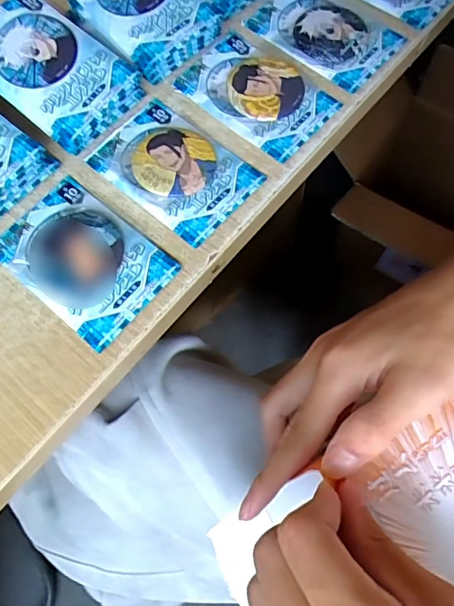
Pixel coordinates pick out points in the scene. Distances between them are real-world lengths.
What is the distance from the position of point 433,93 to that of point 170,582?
74.3 cm

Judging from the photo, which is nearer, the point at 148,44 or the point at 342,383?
the point at 342,383

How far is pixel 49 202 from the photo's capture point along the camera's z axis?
0.310 m

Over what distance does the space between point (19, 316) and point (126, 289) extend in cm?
6.6

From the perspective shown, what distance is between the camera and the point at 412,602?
176 millimetres

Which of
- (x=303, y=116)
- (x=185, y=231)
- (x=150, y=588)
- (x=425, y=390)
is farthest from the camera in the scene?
(x=150, y=588)

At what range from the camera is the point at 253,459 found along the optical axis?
12.64 inches

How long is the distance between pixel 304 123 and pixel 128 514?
12.30 inches

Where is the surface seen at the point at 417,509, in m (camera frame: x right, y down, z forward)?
(0.093, 0.100, 0.234)

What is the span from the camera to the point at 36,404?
268mm

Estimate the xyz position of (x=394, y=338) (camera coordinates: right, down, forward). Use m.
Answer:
(0.082, 0.017, 0.229)

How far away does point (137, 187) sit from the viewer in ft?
1.003

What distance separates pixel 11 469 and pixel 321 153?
10.72 inches

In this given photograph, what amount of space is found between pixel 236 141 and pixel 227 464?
0.219m

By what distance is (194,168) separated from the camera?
30.7cm

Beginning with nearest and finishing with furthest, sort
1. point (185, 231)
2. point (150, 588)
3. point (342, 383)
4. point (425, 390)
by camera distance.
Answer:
point (425, 390), point (342, 383), point (185, 231), point (150, 588)

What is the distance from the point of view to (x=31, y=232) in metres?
0.302

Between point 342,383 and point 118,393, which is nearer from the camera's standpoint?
point 342,383

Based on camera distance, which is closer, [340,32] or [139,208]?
[139,208]

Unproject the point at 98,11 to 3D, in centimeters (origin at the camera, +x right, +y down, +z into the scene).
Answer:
(-9.4, -21.3, 33.9)

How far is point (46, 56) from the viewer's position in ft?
1.026

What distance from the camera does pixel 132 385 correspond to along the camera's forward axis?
339 mm

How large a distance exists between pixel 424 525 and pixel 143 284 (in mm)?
194
